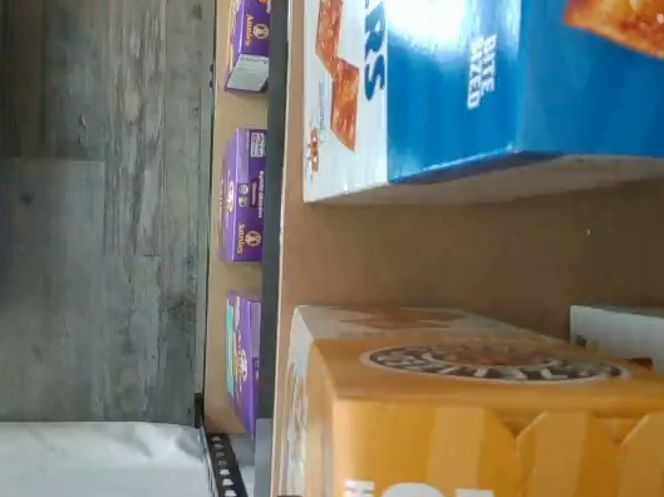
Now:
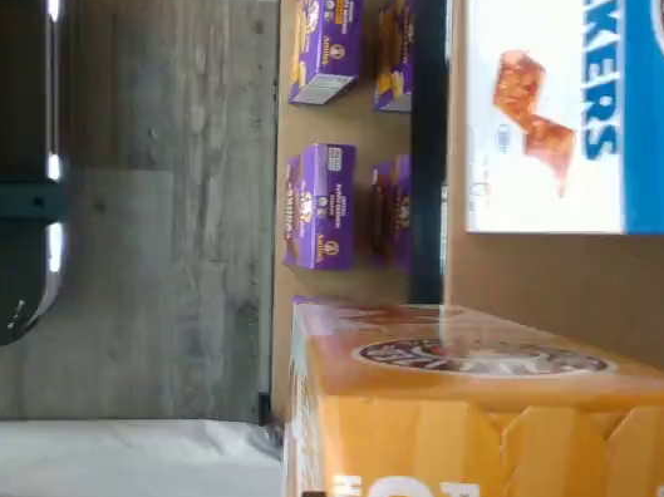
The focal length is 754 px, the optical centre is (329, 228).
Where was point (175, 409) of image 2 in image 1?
[105, 411]
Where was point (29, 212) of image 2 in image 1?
out of view
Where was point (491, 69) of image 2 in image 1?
[315, 13]
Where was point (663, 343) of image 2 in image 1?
[532, 330]
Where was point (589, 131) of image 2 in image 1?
[368, 66]
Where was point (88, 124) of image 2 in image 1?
[15, 111]
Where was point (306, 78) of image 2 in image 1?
[234, 60]
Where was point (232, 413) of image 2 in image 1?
[166, 415]
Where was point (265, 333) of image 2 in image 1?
[202, 331]
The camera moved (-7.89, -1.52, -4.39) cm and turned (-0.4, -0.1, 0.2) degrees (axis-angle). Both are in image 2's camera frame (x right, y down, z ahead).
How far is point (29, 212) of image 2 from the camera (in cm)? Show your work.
Same point in image 1: out of view, so can't triangulate
Estimated depth ≈ 68.1 cm
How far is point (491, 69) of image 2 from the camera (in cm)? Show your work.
Same point in image 1: (315, 13)
Lens distortion: small
With the camera's turn undone = (315, 13) rotated by (0.4, 0.1, -0.2) degrees = (316, 7)
Parallax in x = 316 − 491 = -175 px
Pixels from centre = 316 − 329 = -13 px
Depth = (focal length × move right − pixels from centre × move ahead) / parallax = (754 × (-7.89) − (-13) × (-4.39)) / (-175) = (-5949.06 − 57.07) / (-175) = -6006.13 / (-175) = 34.3 cm
